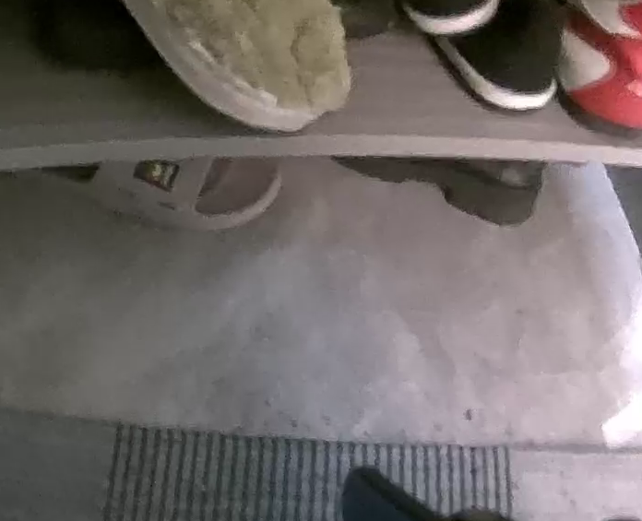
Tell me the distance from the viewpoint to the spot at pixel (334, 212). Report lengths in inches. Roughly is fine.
Around 24 in
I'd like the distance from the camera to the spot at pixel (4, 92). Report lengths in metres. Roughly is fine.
Around 0.39 m
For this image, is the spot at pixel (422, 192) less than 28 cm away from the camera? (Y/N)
N
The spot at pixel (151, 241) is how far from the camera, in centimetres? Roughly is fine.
Around 56 cm
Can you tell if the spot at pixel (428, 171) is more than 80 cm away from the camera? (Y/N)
N
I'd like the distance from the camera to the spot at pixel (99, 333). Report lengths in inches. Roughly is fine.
Around 20 in
